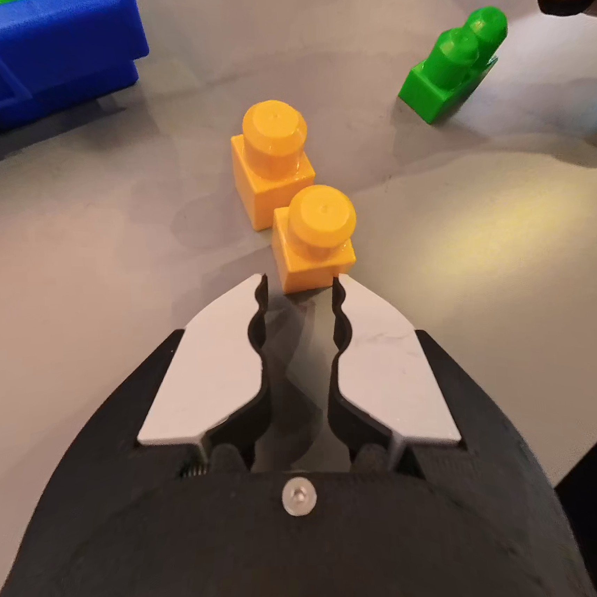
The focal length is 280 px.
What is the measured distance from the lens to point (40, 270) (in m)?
0.143

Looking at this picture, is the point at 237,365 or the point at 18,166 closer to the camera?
the point at 237,365

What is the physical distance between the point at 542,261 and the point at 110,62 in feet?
0.904

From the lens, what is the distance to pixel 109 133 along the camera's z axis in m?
0.166

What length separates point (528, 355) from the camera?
0.166 metres

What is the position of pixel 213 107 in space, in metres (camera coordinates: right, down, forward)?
(-0.054, -0.120, 0.180)

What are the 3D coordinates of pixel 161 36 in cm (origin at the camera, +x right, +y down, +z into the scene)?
(-9.0, -17.2, 18.7)

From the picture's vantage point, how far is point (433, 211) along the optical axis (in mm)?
182

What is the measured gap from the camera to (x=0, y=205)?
0.149 meters

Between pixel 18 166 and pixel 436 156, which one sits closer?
pixel 18 166

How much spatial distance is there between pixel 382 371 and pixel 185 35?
246 mm

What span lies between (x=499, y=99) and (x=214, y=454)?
29.3 centimetres

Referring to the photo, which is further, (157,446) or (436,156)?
(436,156)

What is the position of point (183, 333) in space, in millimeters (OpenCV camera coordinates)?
(-37, 11, 91)

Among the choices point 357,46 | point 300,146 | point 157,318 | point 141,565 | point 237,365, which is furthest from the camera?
point 357,46

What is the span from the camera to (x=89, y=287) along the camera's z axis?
14.5 centimetres

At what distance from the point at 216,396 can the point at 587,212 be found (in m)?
0.272

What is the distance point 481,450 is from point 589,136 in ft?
0.946

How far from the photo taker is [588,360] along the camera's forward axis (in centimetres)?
17.0

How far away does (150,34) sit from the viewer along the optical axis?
18.7cm

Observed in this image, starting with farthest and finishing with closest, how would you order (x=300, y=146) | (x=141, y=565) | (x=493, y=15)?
(x=493, y=15) > (x=300, y=146) > (x=141, y=565)

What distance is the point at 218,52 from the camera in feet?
0.624

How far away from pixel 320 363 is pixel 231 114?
164 mm
